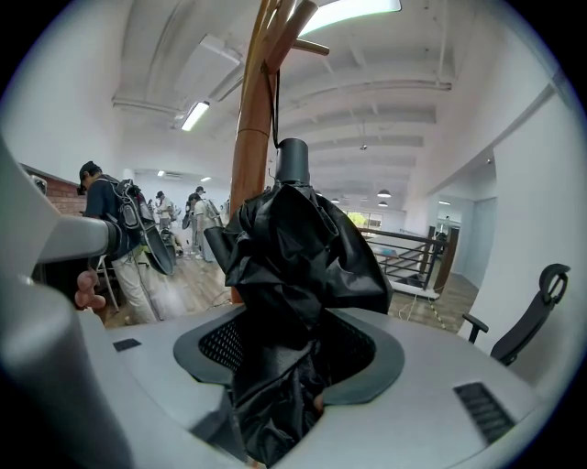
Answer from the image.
- Range to the umbrella at (294, 257)? Roughly is fine.
- 0.1 m
- Depth check: is point (177, 164) in front of the coat stand at (249, 136) from the camera's point of view? Yes or no?
- no
- How far from the camera would you say point (374, 122) is? Roughly is fine.
- 2.3 m
- Camera distance of point (328, 137)? Roughly is fine.
- 3.3 m
